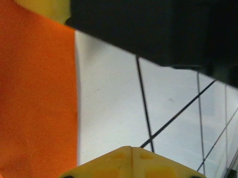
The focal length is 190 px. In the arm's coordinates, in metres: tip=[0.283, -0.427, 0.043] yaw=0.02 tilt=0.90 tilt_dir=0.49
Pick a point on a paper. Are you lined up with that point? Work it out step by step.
Paper: at (24, 116)
Where the gripper would land, going straight down: (92, 141)
Gap right in the image ≈ -0.038 m
Gap up in the image ≈ 0.022 m
Image right, in the arm's axes = (cos(yaw), sin(yaw)) = (cos(0.02), sin(0.02)) = (1.000, 0.020)
Image up, in the arm's axes = (-sin(yaw), cos(yaw)) = (-0.020, 1.000)
Move = gap right * image right + gap up * image up = -0.038 * (1.000, 0.020) + 0.022 * (-0.020, 1.000) = (-0.038, 0.021) m
Target = tip + move = (0.283, -0.427) + (-0.038, 0.021) = (0.245, -0.406) m
Distance to move = sqrt((-0.038)^2 + 0.021^2) = 0.043 m
Lined up (within 0.02 m)? 0.043 >= 0.02, so no
